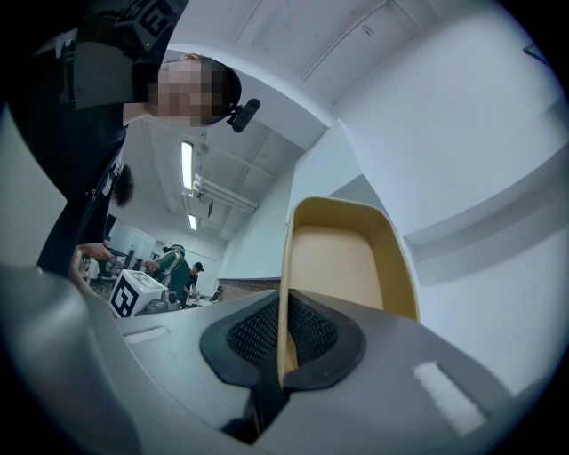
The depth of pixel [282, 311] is 9.0 cm.
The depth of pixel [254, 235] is 194.7 cm.
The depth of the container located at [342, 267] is 14.2 cm.
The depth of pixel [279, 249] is 108.4 cm.
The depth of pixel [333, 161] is 48.9 cm.
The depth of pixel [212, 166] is 231.4 cm.
